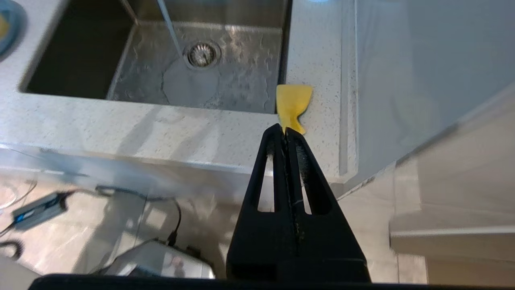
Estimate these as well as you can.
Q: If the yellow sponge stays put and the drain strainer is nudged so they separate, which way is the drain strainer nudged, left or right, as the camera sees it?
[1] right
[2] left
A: 2
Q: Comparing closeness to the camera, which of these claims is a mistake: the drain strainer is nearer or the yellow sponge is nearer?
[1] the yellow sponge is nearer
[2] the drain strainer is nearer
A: 2
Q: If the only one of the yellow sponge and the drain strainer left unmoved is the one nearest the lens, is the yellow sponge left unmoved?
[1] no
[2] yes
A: 2
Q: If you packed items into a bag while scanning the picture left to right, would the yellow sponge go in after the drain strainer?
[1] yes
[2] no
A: 1
